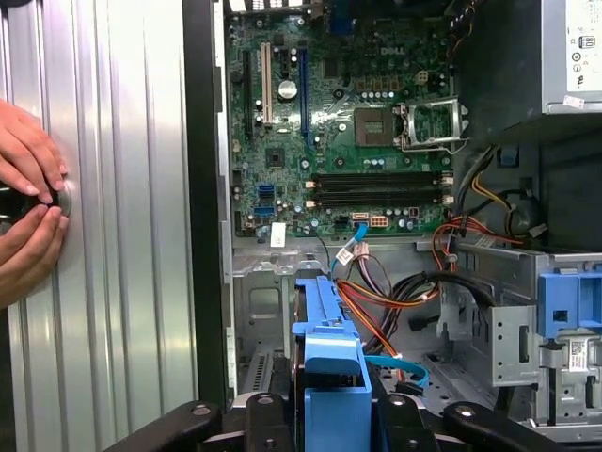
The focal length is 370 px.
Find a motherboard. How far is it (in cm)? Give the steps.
Position in the image: (321, 88)
Opposite edges: (339, 24), (343, 235)
Size in the image = √((343 - 339)² + (235 - 24)²) = 211 px
True size ≈ 23.4 cm
Depth = focal length × true size / size in the image = 370 × 23.4 / 211 = 41.0 cm
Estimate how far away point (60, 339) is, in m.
0.441
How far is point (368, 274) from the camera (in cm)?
40.6
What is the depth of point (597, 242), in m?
0.343
